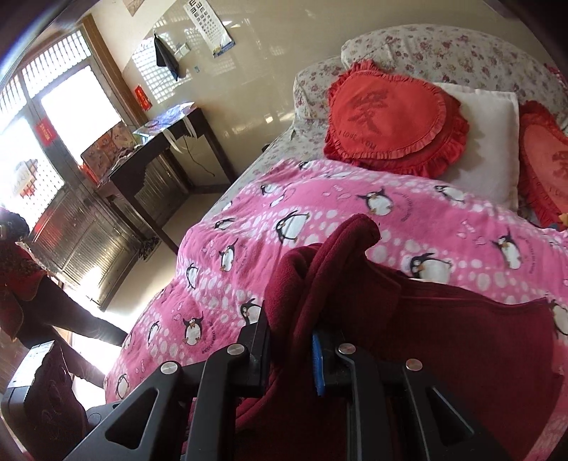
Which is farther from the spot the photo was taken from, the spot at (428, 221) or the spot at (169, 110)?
The spot at (169, 110).

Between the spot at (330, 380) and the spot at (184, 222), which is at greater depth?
The spot at (184, 222).

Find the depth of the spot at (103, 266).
~164.3 centimetres.

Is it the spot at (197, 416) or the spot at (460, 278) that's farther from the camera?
The spot at (460, 278).

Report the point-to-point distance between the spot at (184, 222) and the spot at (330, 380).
~204.3 centimetres.

